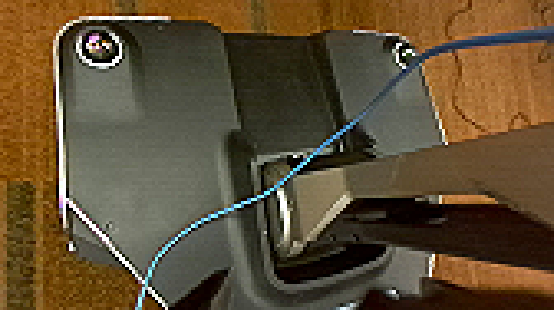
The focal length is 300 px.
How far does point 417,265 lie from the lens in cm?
49.6

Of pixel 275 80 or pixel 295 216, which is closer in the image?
pixel 295 216

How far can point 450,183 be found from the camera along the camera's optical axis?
178 millimetres

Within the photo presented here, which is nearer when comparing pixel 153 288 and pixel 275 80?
pixel 153 288

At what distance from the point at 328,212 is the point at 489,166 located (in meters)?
0.16

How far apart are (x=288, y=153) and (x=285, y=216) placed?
0.16 m

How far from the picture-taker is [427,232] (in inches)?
8.33

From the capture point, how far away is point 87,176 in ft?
1.17

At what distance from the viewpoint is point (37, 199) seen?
0.57 m

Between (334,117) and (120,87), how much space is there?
33.8 centimetres

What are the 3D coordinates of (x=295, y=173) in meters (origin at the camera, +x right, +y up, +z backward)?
(0.020, -0.020, -0.333)

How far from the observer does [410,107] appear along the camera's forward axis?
1.910 feet

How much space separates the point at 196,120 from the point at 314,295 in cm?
29.1

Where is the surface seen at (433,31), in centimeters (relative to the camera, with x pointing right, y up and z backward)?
(55.4, 43.9, -105.6)

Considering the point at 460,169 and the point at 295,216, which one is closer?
the point at 460,169

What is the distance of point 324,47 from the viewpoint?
0.54m

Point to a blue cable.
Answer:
[248,202]

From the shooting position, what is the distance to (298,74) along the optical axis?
21.40 inches
